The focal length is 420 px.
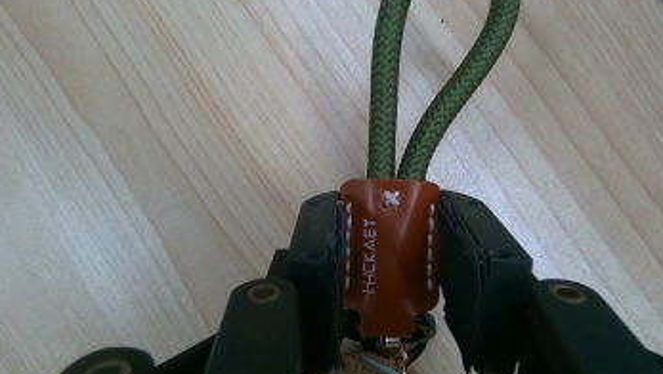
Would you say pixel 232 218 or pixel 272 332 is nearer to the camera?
pixel 272 332

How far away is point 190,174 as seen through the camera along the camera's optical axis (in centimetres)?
14.2

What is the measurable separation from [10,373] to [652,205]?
21.8 centimetres

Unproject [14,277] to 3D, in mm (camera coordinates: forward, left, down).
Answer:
(142, 105, 30)

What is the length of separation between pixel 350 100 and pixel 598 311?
0.100 m

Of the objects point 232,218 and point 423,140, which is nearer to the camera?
point 423,140

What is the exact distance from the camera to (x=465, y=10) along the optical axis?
0.142 meters

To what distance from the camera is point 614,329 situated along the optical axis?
5.8 cm

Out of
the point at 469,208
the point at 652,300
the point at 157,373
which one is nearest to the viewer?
the point at 157,373

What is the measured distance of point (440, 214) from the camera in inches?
3.76

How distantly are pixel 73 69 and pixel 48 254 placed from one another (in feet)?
0.208

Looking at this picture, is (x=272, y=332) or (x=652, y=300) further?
(x=652, y=300)

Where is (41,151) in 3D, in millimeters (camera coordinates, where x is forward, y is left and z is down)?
(146, 98, -12)

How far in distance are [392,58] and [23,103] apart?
0.428ft

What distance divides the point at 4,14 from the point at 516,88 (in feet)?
0.584

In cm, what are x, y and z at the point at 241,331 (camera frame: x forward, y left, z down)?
(6.1, 1.3, 2.1)

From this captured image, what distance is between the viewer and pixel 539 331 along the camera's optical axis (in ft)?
0.209

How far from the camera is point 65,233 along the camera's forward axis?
0.468ft

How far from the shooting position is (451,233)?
3.41 inches

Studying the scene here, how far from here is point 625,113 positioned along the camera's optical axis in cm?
13.4

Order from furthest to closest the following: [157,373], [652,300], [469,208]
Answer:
[652,300], [469,208], [157,373]

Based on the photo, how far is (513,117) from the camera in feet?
0.449

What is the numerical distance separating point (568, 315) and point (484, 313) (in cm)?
1.5
